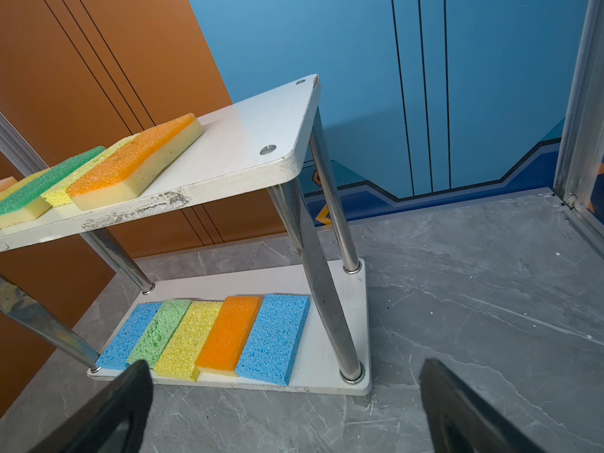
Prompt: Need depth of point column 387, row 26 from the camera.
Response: 44.8 centimetres.

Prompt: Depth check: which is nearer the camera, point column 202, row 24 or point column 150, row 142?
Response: Point column 150, row 142.

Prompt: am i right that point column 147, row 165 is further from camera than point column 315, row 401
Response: No.

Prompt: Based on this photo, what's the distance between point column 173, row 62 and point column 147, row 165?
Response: 42.0 centimetres.

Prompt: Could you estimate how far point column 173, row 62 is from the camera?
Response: 51.7 centimetres.

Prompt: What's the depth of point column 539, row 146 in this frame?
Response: 53.3 centimetres.

